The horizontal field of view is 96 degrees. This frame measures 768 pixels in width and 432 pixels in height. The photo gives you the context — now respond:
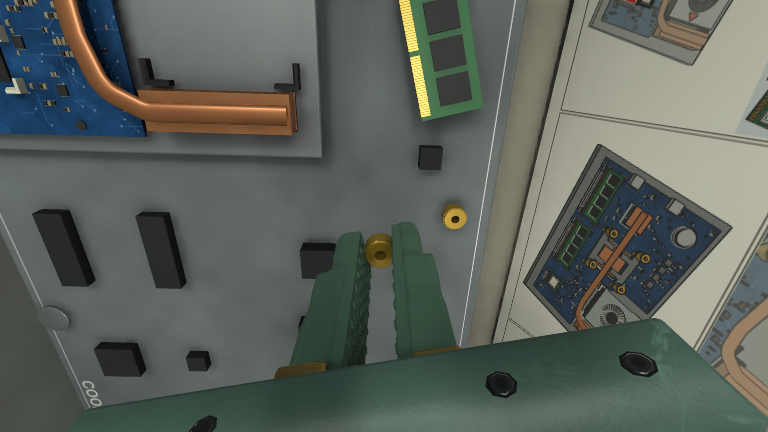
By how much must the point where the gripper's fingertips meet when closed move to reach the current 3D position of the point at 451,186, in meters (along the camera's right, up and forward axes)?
(0.040, 0.031, 0.046)

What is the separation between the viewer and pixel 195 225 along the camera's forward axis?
207 mm

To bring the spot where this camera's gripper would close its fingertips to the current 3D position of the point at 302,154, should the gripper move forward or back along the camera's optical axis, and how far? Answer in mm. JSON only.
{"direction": "forward", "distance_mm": 27}

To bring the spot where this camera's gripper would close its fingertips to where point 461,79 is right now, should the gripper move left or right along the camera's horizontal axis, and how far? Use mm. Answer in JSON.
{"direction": "right", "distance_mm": 38}

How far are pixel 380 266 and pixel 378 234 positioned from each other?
0.014m

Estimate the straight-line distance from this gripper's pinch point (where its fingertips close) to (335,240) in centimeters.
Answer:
6.6

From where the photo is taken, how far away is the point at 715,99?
0.126 m

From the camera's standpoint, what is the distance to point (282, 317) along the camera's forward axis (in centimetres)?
23.6

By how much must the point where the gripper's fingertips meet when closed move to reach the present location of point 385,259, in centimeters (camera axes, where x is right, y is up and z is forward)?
(0.2, -0.5, -0.8)

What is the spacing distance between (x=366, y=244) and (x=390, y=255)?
0.44 inches

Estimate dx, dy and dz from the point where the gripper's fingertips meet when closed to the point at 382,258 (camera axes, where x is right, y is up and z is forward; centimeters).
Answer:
(0.1, -0.4, -0.6)

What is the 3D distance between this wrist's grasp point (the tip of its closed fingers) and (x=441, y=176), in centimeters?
6.6

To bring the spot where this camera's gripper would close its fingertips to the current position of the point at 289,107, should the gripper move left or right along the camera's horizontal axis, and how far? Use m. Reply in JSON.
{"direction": "left", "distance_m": 0.042}

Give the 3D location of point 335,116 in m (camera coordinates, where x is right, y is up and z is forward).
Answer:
(-0.025, 0.052, 0.181)

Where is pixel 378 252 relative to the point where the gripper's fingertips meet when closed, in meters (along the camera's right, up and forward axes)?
(-0.001, -0.002, -0.002)

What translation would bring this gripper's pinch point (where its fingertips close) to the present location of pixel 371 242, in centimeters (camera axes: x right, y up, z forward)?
(-0.4, 0.3, -1.0)

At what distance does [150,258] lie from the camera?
208mm

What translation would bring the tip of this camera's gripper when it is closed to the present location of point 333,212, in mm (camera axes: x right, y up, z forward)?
(-29, 16, 52)

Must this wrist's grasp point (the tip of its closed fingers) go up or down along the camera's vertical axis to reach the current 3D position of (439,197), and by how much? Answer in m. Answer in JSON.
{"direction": "up", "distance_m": 0.024}
